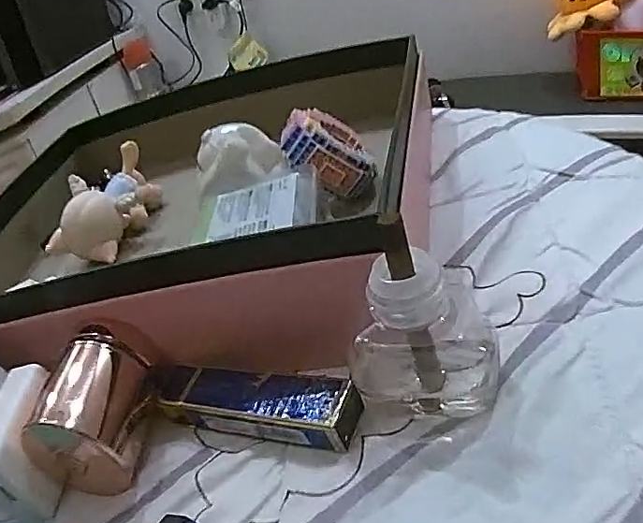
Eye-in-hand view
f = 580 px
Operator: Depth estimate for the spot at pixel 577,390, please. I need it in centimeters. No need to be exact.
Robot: I'd estimate 17 centimeters.
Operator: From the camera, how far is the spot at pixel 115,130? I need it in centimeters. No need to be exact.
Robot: The spot at pixel 115,130 sits about 43 centimeters away.
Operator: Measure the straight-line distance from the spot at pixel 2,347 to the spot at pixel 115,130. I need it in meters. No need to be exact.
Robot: It comes to 0.24 meters.
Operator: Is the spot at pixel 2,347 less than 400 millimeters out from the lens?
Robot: Yes.
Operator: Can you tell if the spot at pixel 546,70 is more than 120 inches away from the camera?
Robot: No.
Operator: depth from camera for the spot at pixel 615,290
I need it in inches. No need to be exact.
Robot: Approximately 8 inches.
